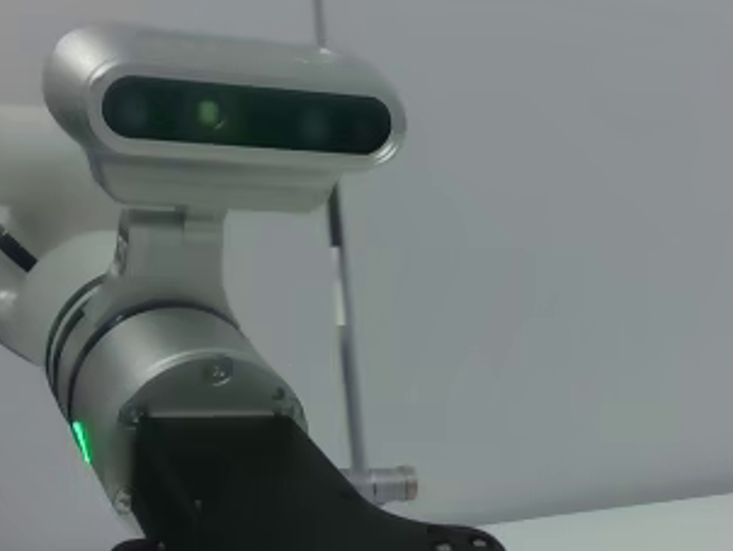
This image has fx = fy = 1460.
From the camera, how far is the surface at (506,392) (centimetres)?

Approximately 85.7 centimetres.

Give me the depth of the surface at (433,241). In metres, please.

Depth: 0.837 metres.

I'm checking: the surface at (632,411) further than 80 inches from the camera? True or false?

false

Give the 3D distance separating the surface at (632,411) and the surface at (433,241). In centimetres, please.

They're about 16.0 centimetres apart.

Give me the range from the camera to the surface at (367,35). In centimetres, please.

About 81.6 centimetres.

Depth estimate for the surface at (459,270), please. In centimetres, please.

Somewhere near 84.2 centimetres.

